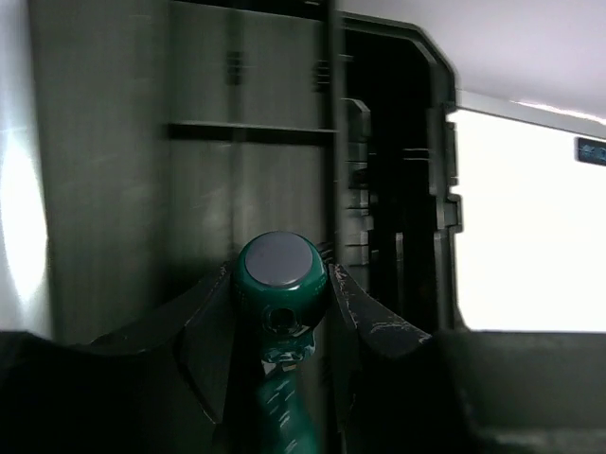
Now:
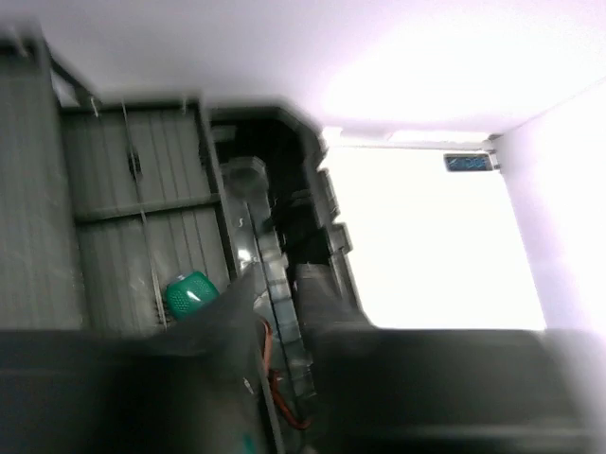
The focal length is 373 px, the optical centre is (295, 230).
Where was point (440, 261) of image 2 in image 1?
[540, 264]
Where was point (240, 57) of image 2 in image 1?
out of view
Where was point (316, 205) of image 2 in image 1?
[431, 167]
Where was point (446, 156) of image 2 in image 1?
[577, 140]
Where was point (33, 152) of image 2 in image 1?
[120, 17]
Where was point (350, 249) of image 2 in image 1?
[460, 230]
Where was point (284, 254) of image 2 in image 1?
[369, 218]
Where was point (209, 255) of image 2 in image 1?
[303, 203]
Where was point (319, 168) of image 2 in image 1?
[446, 121]
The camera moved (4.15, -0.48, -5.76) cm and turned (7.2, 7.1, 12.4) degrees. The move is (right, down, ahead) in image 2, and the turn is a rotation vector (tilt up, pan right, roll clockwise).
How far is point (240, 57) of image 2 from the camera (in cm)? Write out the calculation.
In image 1: out of view, so can't triangulate
Estimated depth ≈ 35.1 cm
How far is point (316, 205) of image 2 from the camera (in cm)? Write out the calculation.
In image 1: (431, 167)
Lens distortion: small
With the camera's turn undone = (431, 167) rotated by (-7.2, -7.1, -12.4) degrees = (368, 194)
Shift in x = 368 - 316 = 52 px
Pixels from centre = 368 - 295 = 73 px
Depth = (focal length · move right - pixels from centre · move ahead) / shift = (373 · 4.15 - 73 · (-5.76)) / 52 = (1547.95 - (-420.48)) / 52 = 1968.43 / 52 = 37.9 cm
